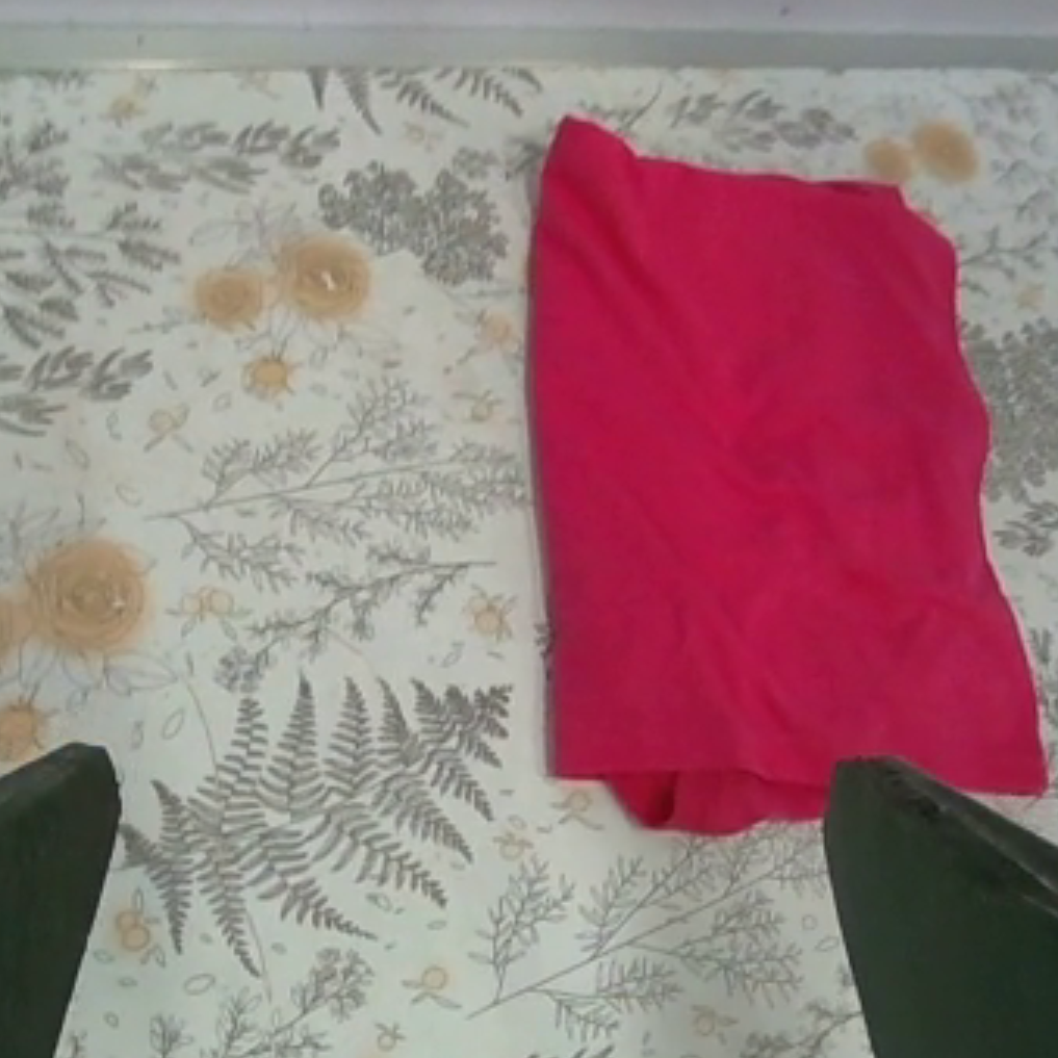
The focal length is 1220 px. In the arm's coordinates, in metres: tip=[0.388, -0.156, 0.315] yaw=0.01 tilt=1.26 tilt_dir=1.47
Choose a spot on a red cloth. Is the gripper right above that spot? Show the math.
Red cloth: pixel (759, 416)
Where the gripper would land: (207, 977)
Offset right in the image: about 0.216 m
Offset up in the image: about 0.242 m
Image right, in the arm's axes = (cos(yaw), sin(yaw)) = (cos(0.01), sin(0.01)) = (1.000, 0.010)
Image up, in the arm's axes = (-sin(yaw), cos(yaw)) = (-0.010, 1.000)
Move = offset right * image right + offset up * image up = 0.216 * (1.000, 0.010) + 0.242 * (-0.010, 1.000) = (0.214, 0.244) m
New position = tip + move = (0.388, -0.156) + (0.214, 0.244) = (0.602, 0.088) m
Length of the move = sqrt(0.214^2 + 0.244^2) = 0.325 m
Lined up (within 0.02 m)? 0.325 >= 0.02, so no
